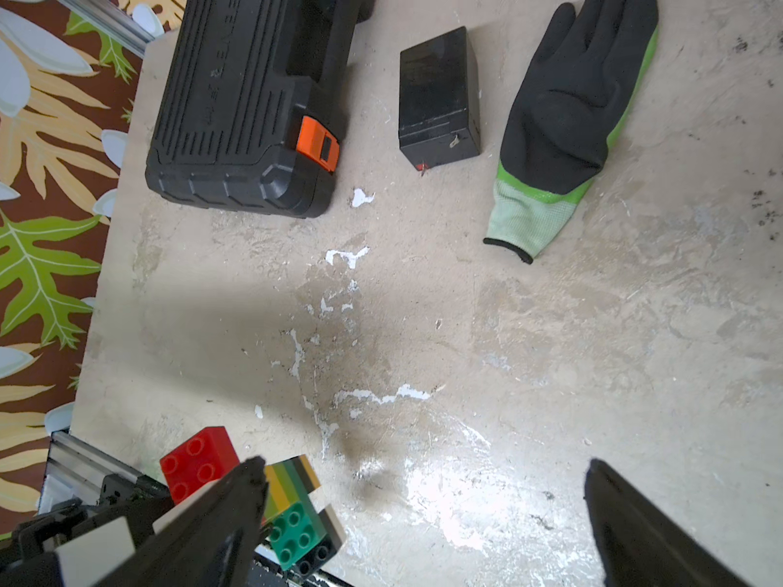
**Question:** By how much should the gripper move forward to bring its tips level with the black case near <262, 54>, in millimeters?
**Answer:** The black case near <262, 54>: 381 millimeters.

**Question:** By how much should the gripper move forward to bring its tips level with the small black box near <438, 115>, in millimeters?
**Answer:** The small black box near <438, 115>: 275 millimeters.

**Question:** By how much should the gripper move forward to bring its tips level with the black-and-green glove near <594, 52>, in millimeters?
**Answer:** The black-and-green glove near <594, 52>: 273 millimeters.

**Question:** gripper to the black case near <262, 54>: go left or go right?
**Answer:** Hmm, left.

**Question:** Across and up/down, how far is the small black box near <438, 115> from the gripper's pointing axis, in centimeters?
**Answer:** Aligning the claw with the small black box near <438, 115> in gripper coordinates takes 1.6 centimeters to the right and 8.8 centimeters up.

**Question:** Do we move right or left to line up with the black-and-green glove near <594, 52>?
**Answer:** The black-and-green glove near <594, 52>? right.

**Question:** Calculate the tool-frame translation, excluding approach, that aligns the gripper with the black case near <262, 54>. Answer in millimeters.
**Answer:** The sideways and vertical offset from the gripper's axis to the black case near <262, 54> is 180 millimeters to the left and 146 millimeters up.

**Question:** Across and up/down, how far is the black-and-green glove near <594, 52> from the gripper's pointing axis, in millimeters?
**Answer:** It's 147 millimeters to the right and 133 millimeters up.

